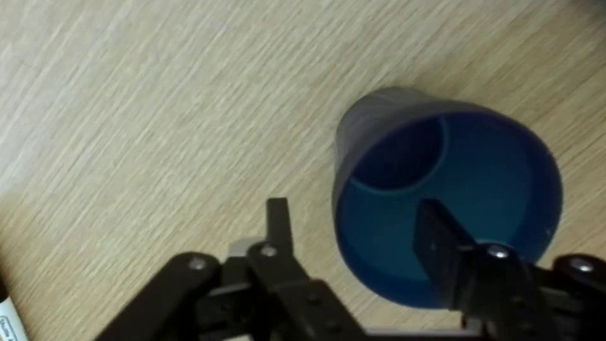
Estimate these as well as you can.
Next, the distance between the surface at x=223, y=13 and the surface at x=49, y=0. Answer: 3.1 inches.
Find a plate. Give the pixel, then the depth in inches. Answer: No plate in view, so I can't say.
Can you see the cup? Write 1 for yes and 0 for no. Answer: 1
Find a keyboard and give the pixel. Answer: I can't see the keyboard here.
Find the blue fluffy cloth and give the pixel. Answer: I can't answer that: there isn't a blue fluffy cloth in the photo.
